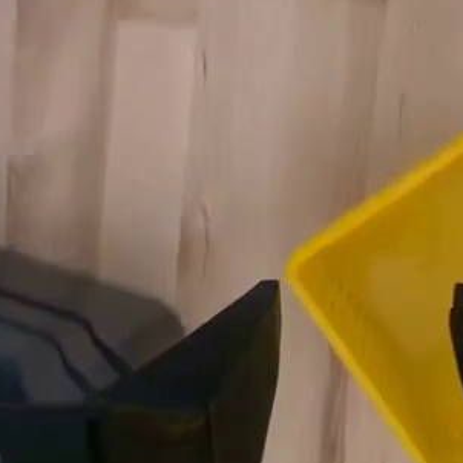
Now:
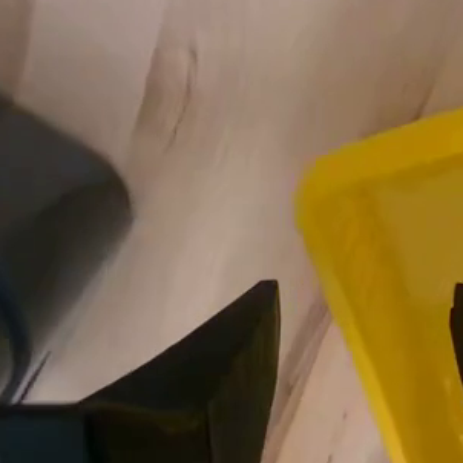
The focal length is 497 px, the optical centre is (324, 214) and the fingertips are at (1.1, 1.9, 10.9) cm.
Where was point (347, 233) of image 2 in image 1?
[336, 298]
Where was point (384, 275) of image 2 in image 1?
[373, 329]
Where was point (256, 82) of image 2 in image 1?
[247, 214]
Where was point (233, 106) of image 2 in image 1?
[238, 240]
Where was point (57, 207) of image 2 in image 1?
[136, 339]
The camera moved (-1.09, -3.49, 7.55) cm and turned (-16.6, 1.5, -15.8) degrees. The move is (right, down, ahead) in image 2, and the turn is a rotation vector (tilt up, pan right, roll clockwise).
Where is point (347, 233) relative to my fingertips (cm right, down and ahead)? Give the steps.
Match in image 1: (336, 298)
Lens distortion: small
With the camera's turn undone = (336, 298) rotated by (16.6, -1.5, 15.8) degrees = (320, 153)
Shift in y = 153 - 233 = -80 px
Pixels from centre = 153 - 214 = -61 px
Depth = (focal length · move down - pixels from centre · move ahead) / shift = (497 · (-3.49) - (-61) · 7.55) / (-80) = (-1734.53 - (-460.55)) / (-80) = -1273.98 / (-80) = 15.9 cm
Right of the camera = (x - centre x) · depth / focal length = (347 - 324) · 15.9 / 497 = 0.7 cm
Down from the camera = (y - centre y) · depth / focal length = (233 - 214) · 15.9 / 497 = 0.6 cm
From the fingertips = (right, down, depth) - fingertips = (0.7, 0.6, 15.9) - (1.1, 1.9, 10.9) = (-0.4, -1.3, 5.0) cm
Between the fingers? no
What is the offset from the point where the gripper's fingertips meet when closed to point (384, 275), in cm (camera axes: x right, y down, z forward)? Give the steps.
Match in image 1: (373, 329)
Lens distortion: small
With the camera's turn undone = (373, 329) rotated by (16.6, -1.5, 15.8) degrees = (346, 192)
Shift in y = 192 - 275 = -83 px
Pixels from centre = 192 - 214 = -22 px
Depth = (focal length · move down - pixels from centre · move ahead) / shift = (497 · (-3.49) - (-22) · 7.55) / (-83) = (-1734.53 - (-166.1)) / (-83) = -1568.43 / (-83) = 18.9 cm
Right of the camera = (x - centre x) · depth / focal length = (384 - 324) · 18.9 / 497 = 2.3 cm
Down from the camera = (y - centre y) · depth / focal length = (275 - 214) · 18.9 / 497 = 2.3 cm
From the fingertips = (right, down, depth) - fingertips = (2.3, 2.3, 18.9) - (1.1, 1.9, 10.9) = (1.2, 0.4, 8.0) cm
Between the fingers? no
